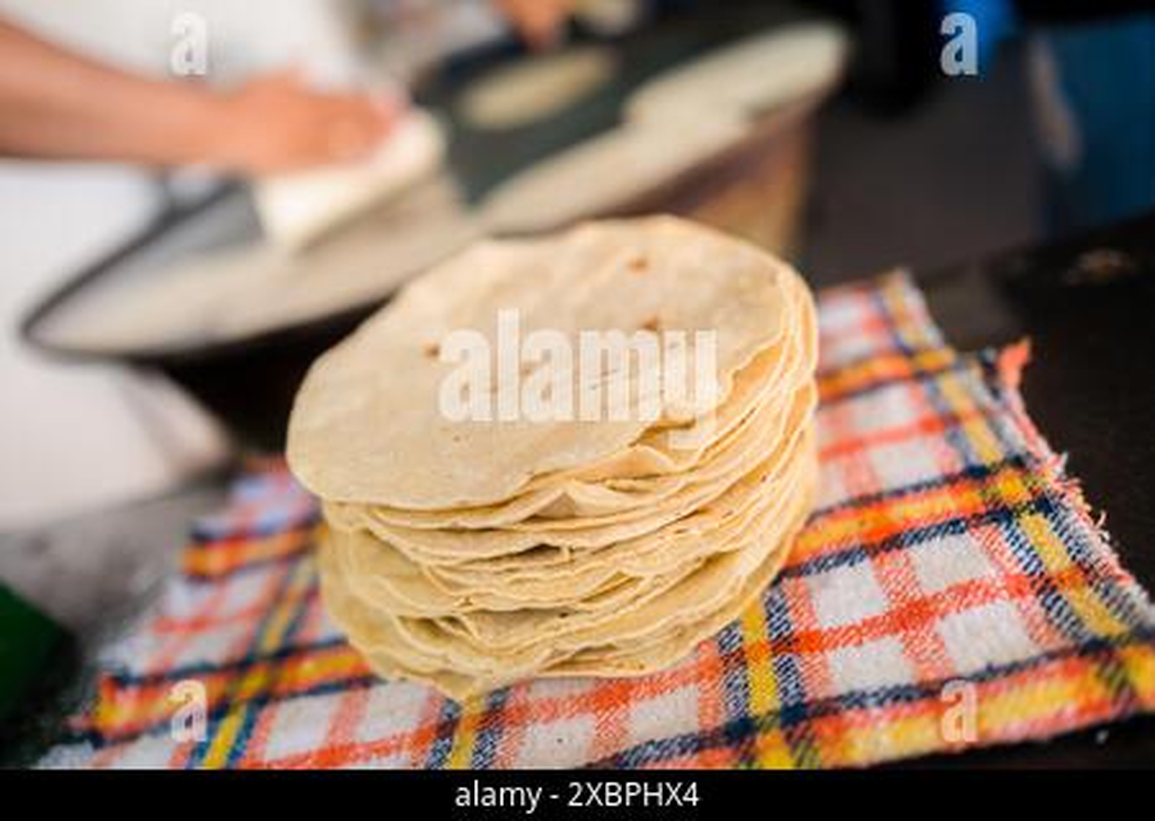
nearer the camera, the surface at (1094, 270) or the surface at (1038, 445): surface at (1038, 445)
depth reading for the top tortilla at (550, 291) (mm): 377
the surface at (1007, 419) camera distance (mm): 359
the surface at (804, 568) distance to camera (mm): 341
